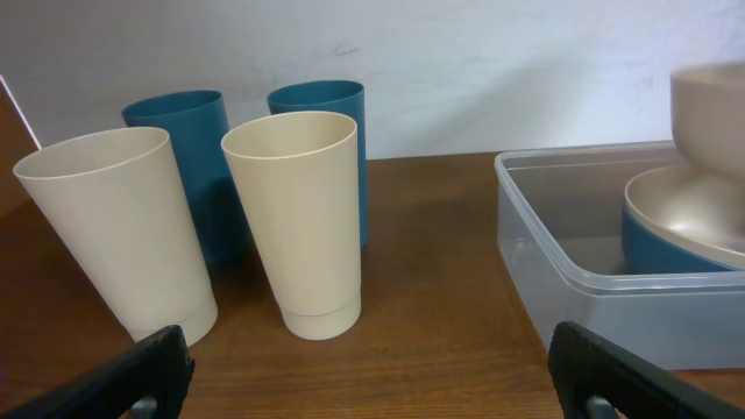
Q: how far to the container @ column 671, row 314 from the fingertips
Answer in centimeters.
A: 22.2cm.
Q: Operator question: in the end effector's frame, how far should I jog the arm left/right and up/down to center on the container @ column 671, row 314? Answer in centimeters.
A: Right 17.9cm and down 8.3cm.
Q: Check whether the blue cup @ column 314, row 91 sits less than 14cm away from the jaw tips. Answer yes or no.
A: No.
